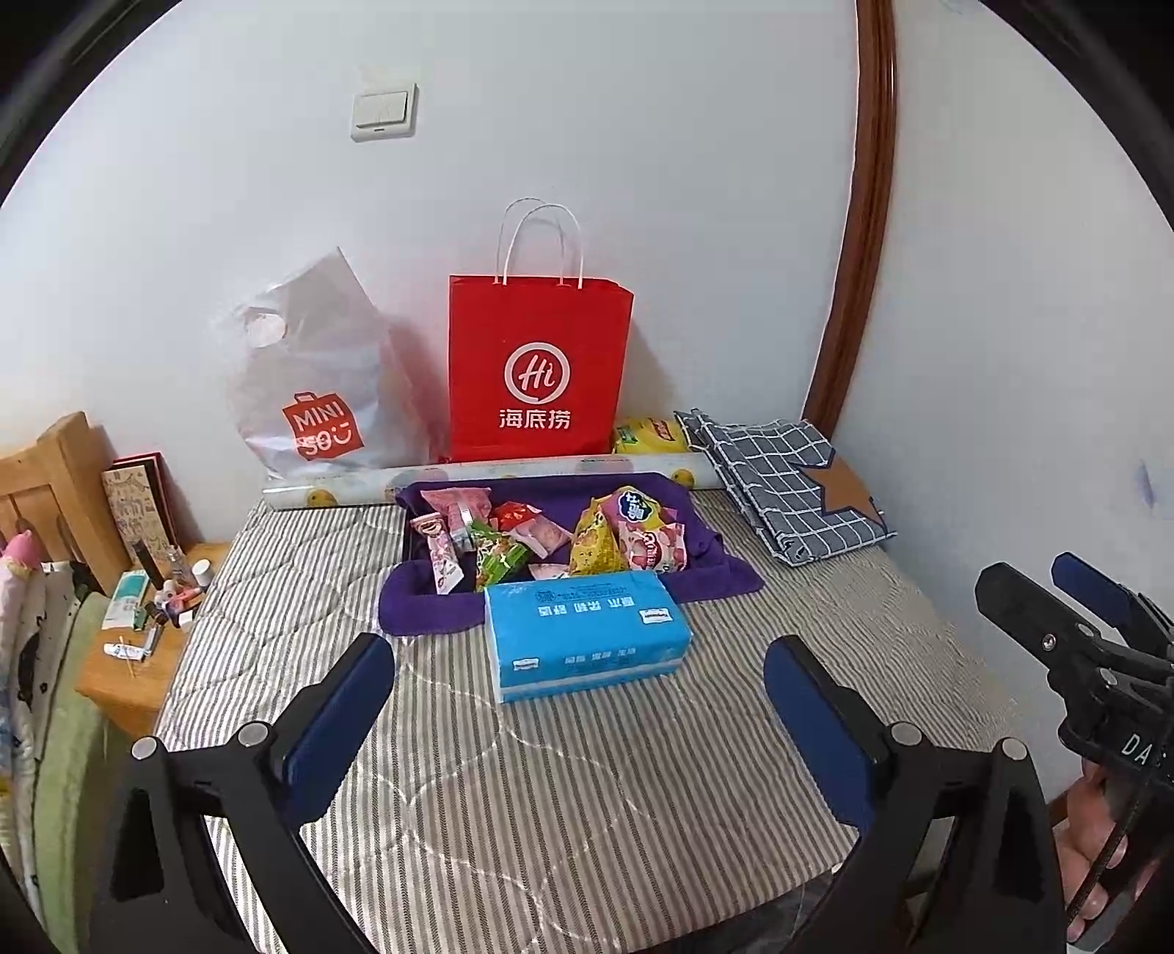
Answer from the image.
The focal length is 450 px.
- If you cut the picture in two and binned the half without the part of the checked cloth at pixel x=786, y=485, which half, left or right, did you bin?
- left
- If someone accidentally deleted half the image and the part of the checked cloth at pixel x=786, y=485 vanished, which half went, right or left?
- right
